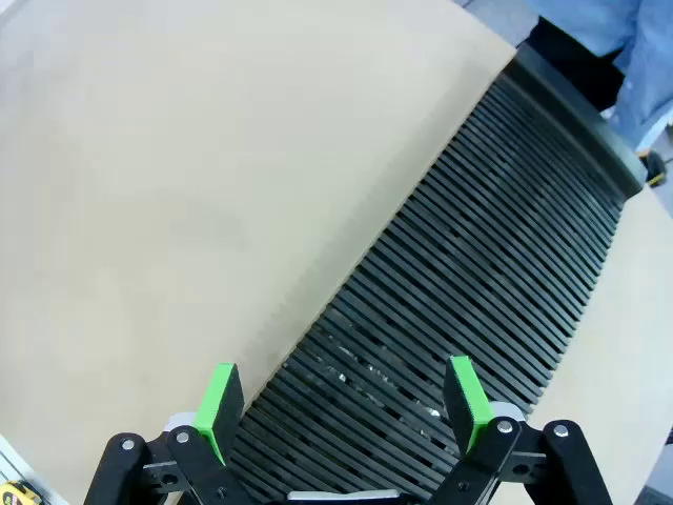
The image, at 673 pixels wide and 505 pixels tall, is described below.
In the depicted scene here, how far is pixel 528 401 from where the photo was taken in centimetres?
24.3

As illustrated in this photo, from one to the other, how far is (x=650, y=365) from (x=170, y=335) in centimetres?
44.7

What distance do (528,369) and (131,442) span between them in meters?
0.254

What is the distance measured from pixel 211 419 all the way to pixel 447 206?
207 millimetres

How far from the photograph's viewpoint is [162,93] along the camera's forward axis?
0.868 ft

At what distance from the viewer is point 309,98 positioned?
0.281 m

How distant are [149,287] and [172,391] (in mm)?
73

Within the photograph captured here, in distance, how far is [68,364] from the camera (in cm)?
22.1

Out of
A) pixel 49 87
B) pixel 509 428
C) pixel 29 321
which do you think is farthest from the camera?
pixel 49 87

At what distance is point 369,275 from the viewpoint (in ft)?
0.796

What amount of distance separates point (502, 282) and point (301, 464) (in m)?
0.185

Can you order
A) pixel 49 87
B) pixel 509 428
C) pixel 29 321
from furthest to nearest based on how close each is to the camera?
pixel 49 87
pixel 29 321
pixel 509 428

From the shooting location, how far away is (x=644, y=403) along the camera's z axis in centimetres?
28.1

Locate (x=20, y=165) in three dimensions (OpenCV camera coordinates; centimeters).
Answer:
(-27.1, -8.1, 23.6)

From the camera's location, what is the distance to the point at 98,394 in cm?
22.1

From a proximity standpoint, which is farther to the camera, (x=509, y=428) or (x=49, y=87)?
(x=49, y=87)

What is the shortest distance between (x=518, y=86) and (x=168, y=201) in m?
0.305

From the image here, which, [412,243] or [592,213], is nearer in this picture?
[412,243]

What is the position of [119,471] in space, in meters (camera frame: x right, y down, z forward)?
(-0.059, 0.057, 0.080)

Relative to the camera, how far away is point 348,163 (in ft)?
0.904

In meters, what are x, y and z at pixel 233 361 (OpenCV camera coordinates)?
(-0.069, 0.067, 0.241)

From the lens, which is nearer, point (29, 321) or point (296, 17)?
point (29, 321)

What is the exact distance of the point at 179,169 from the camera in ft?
0.842
